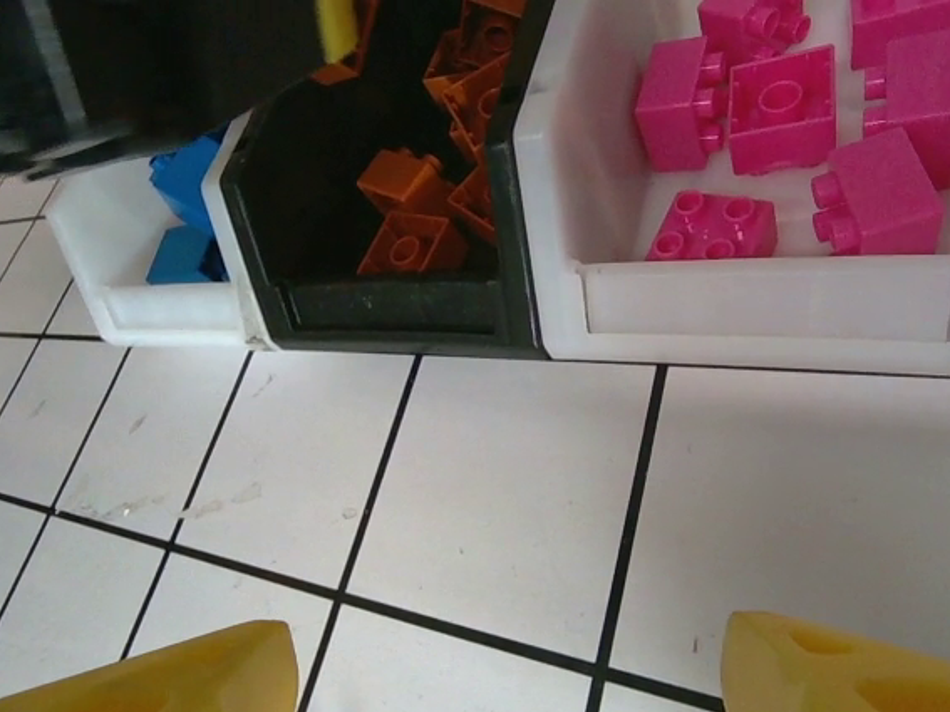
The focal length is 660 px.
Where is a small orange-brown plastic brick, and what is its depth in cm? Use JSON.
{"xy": [414, 243], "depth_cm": 26.1}
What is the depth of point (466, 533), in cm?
22.6
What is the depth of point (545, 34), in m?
0.190
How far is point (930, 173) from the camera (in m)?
0.185
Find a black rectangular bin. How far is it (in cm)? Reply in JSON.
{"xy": [307, 225], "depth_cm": 26.4}
